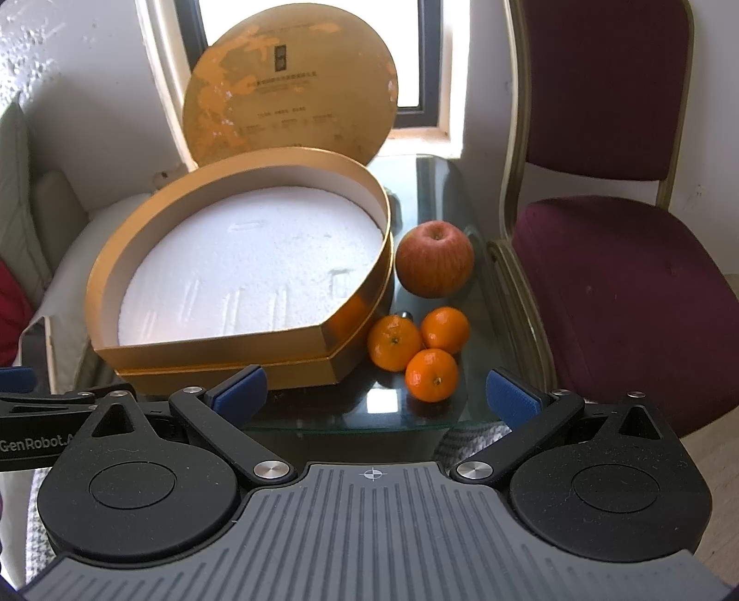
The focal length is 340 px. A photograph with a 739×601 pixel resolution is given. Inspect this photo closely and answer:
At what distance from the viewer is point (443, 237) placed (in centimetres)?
33.6

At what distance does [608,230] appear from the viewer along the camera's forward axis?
42.3 centimetres

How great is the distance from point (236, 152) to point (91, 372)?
0.400m

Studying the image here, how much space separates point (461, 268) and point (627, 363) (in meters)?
0.210

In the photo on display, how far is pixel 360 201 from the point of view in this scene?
1.416ft

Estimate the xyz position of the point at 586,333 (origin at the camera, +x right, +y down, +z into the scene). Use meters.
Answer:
(0.225, 0.041, 0.326)

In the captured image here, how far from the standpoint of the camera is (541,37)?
34.5cm

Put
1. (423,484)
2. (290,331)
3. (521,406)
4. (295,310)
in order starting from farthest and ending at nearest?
1. (295,310)
2. (290,331)
3. (521,406)
4. (423,484)

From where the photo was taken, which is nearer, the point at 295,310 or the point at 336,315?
the point at 336,315

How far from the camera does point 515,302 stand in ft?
1.307

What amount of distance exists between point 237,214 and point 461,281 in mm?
326

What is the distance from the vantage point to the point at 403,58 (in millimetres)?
554

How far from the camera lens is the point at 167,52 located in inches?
16.30

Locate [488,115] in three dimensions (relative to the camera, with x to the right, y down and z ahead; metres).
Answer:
(0.184, -0.303, 0.506)

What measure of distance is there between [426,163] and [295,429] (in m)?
0.500

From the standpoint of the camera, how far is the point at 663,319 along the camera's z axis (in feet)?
1.044

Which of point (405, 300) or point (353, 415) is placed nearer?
point (353, 415)

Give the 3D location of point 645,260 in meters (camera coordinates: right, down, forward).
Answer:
(0.379, -0.049, 0.384)

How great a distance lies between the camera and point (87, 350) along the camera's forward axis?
34.6cm

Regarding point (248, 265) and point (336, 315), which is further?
point (248, 265)

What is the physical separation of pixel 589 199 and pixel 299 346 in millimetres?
498

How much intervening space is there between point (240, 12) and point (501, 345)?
2.333ft

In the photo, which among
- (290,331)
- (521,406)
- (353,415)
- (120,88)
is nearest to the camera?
(521,406)
